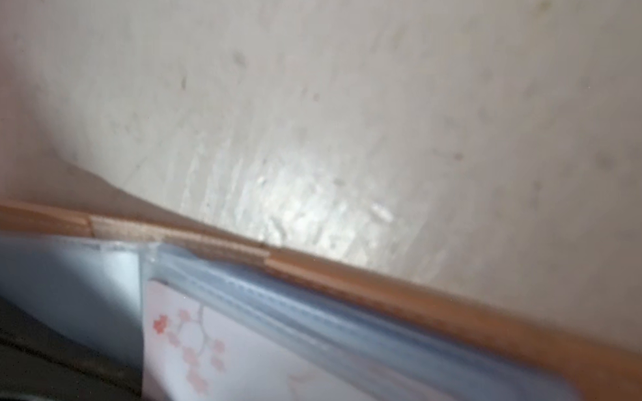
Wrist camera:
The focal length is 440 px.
Prompt: How far is pixel (73, 125) to pixel (290, 137)? Answer in meters. Tell me briefly.
Response: Just about 0.054 m.

Prompt: How far is pixel (407, 364) to pixel (117, 384)? Answer in meters. Tell me briefly.
Response: Just about 0.069 m.

Prompt: How far is pixel (78, 370) to pixel (594, 11)? Answer in meters. Tell me briefly.
Response: Just about 0.107 m.

Prompt: Need the farther of pixel (73, 125) and pixel (594, 11) from the camera. Answer in a sentence.
Response: Pixel (73, 125) is further.

Prompt: Along the viewing direction, how far away is pixel (78, 370)? Answer in meters. Tell me briefly.
Response: Somewhere near 0.091 m.

Prompt: depth of pixel (148, 104)
Answer in meters. Tell me briefly.
Response: Roughly 0.078 m from the viewpoint.

Prompt: Depth estimate for pixel (117, 384), please. Answer in meters. Answer in a sentence.
Response: It's about 0.096 m away.

